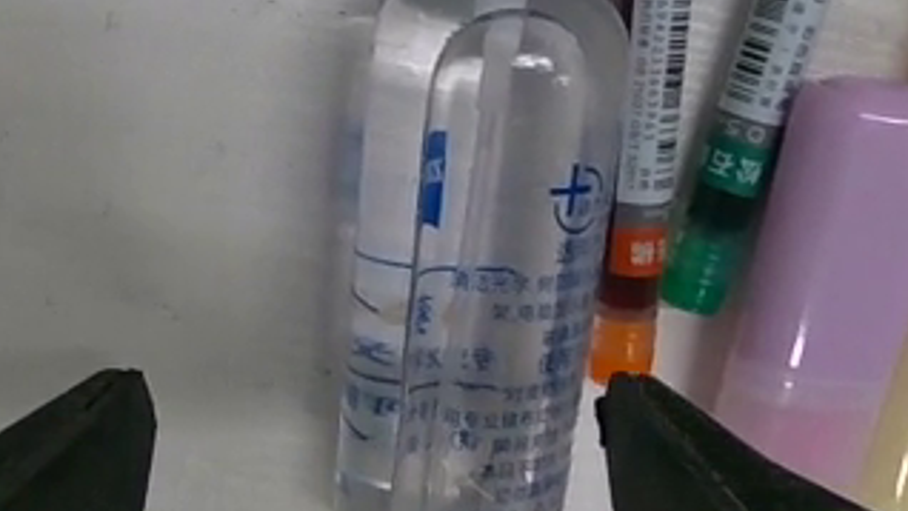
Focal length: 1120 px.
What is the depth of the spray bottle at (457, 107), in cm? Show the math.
Physical size ≈ 3.2 cm
Endpoints: (365, 94), (623, 131)
Apparent size = √((623 - 365)² + (131 - 94)²) = 261 px
Distance = focal length × physical size / apparent size = 1120 × 3.2 / 261 = 13.7 cm
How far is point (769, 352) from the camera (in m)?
0.157
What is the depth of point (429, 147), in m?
0.134
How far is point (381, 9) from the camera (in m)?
0.149
